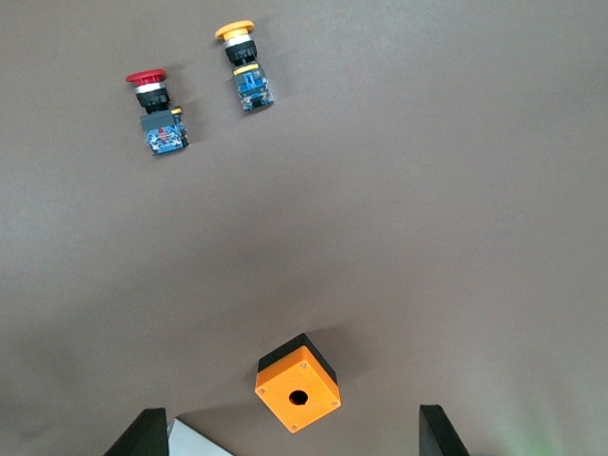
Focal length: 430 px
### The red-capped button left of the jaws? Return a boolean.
true

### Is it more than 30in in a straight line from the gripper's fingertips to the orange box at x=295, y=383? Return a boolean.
false

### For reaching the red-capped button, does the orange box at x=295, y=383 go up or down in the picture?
up

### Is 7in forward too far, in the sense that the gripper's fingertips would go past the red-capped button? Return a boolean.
false

